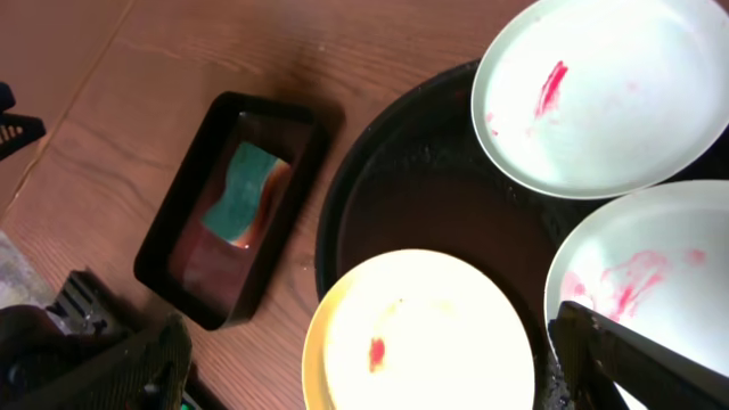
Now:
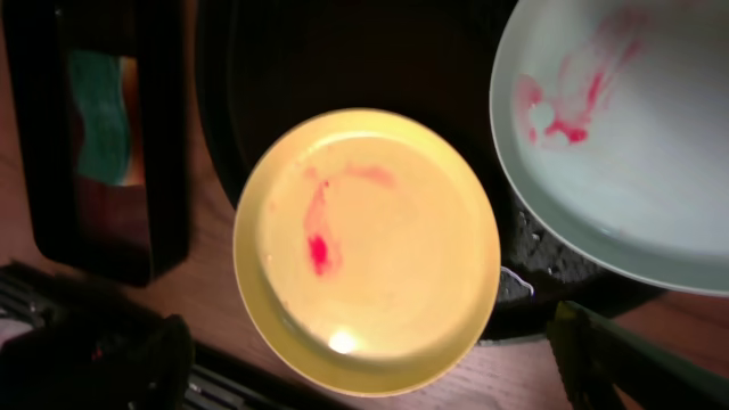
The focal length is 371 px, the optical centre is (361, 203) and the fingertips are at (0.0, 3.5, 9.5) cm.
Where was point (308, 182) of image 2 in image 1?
[386, 297]
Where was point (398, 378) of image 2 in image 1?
out of view
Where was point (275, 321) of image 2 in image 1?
[320, 403]
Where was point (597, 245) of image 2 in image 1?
out of view
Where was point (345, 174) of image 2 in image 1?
[418, 298]
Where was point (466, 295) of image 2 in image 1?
out of view
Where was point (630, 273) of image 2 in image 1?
out of view
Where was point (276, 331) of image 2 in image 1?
out of view
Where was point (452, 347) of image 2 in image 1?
out of view
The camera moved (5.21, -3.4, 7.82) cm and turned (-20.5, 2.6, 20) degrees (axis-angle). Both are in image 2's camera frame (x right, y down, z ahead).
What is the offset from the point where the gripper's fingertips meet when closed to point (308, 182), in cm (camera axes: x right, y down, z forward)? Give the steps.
Same point in image 1: (386, 297)
Lens distortion: small
Corrected for the turn = (386, 297) rotated by (20.5, -2.6, -20) degrees = (376, 154)
Disparity in x = 376 - 308 = 68 px
Pixels from centre = 376 - 361 = 15 px
Depth = (focal length * move right - pixels from centre * move ahead) / disparity = (371 * 5.21 - 15 * 7.82) / 68 = (1932.91 - 117.3) / 68 = 1815.61 / 68 = 26.7 cm
Right of the camera = (x - centre x) * depth / focal length = (308 - 361) * 26.7 / 371 = -3.8 cm
Down from the camera = (y - centre y) * depth / focal length = (182 - 203) * 26.7 / 371 = -1.5 cm
Offset = (right, down, depth) - fingertips = (-3.8, -1.5, 26.7) - (0.0, 3.5, 9.5) = (-3.8, -5.0, 17.2) cm
If I closed now, would that point be between the fingertips? no
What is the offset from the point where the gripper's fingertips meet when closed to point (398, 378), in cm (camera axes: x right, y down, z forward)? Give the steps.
Same point in image 1: out of view, so can't triangulate
Depth by eye: about 24.3 cm
Right of the camera = (x - centre x) * depth / focal length = (398 - 361) * 24.3 / 371 = 2.4 cm
Down from the camera = (y - centre y) * depth / focal length = (378 - 203) * 24.3 / 371 = 11.5 cm
Offset = (right, down, depth) - fingertips = (2.4, 11.5, 24.3) - (0.0, 3.5, 9.5) = (2.4, 8.0, 14.8) cm
If I closed now, would that point be between the fingertips? no
